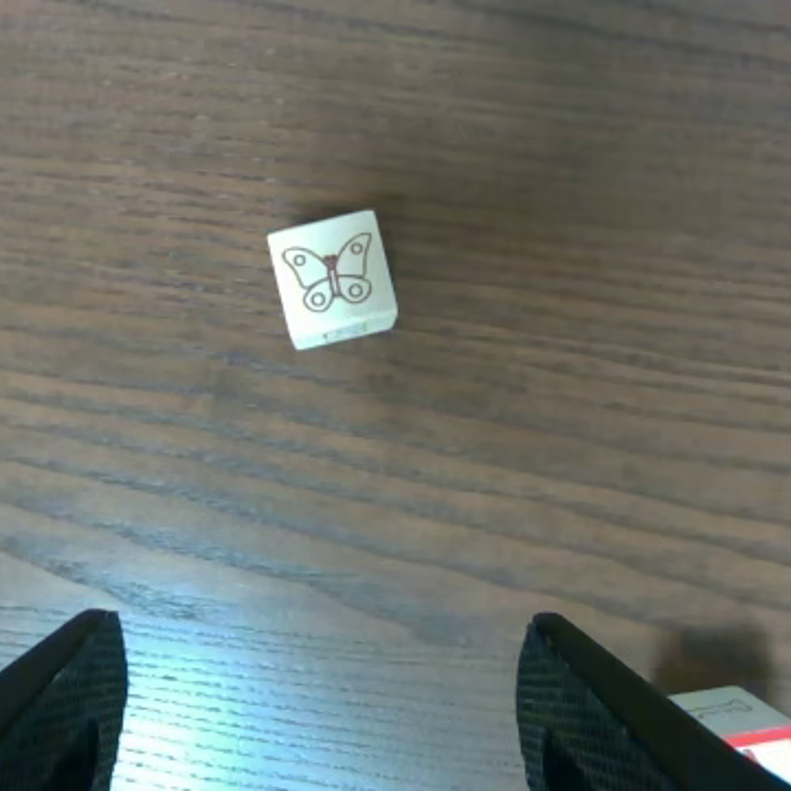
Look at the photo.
Query: Look at the block at [326, 253]: is the red-bordered white cube at [732, 712] to its left or its right in the photo?
Result: right
Query: To bring the block at [326, 253] over to the red-bordered white cube at [732, 712], does the robot need to move it down or up in the image?
Result: down
Query: Determine whether a 9 in forward translation of the gripper leaves the fingertips short of the point level with the block at [326, 253]. Reply YES or NO.
Result: NO
Query: Would the fingertips move past the red-bordered white cube at [732, 712] with the gripper advancing 1 in? Reply YES or NO.
Result: NO
